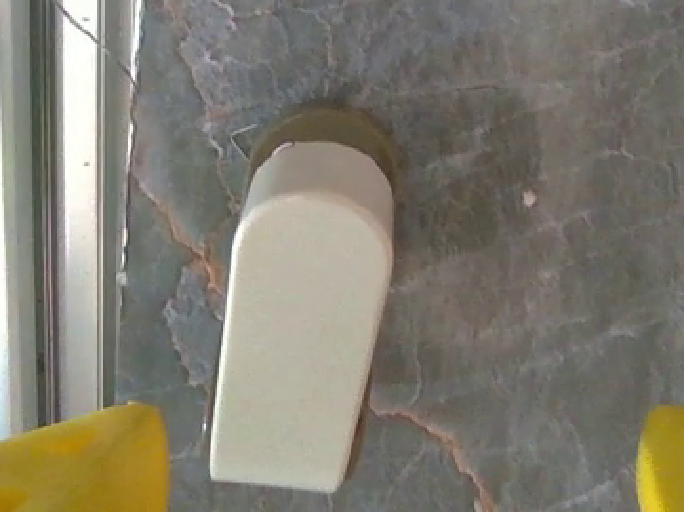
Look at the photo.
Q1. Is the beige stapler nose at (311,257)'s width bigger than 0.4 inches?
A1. Yes

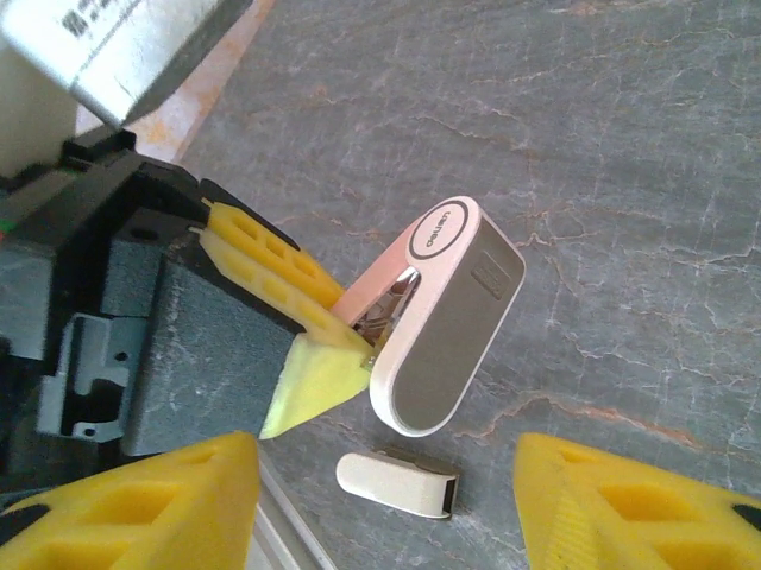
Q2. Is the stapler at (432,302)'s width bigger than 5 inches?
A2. No

